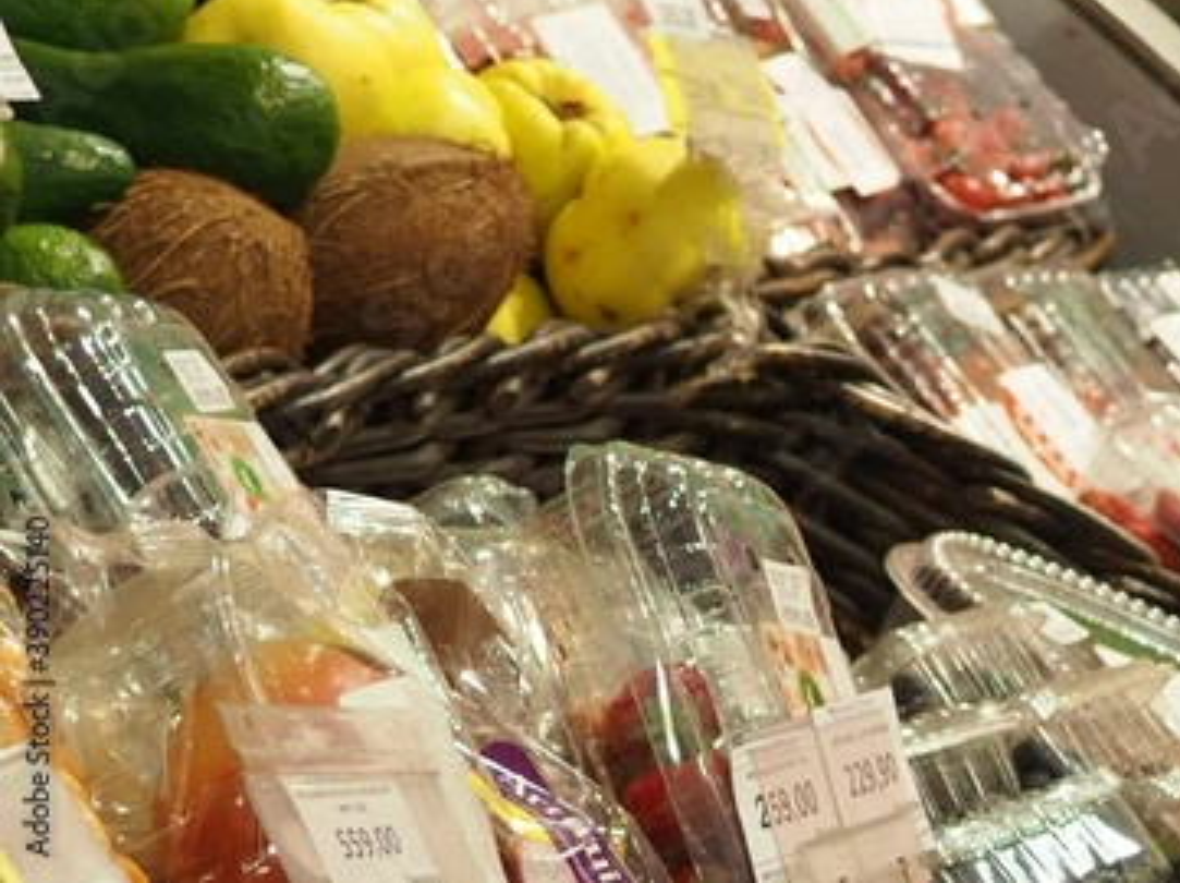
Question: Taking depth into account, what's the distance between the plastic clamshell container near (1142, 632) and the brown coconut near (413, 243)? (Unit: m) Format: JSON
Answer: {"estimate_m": 0.38}

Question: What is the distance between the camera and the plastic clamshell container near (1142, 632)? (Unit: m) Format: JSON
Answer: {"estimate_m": 1.79}

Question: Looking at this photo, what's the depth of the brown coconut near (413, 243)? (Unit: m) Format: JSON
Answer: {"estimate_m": 1.80}

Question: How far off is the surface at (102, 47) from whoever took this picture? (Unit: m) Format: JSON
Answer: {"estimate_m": 1.84}

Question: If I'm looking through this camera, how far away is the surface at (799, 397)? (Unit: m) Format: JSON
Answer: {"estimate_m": 1.87}

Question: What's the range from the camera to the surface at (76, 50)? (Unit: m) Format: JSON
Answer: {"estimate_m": 1.82}

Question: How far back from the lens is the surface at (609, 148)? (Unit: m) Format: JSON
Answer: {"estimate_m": 2.04}

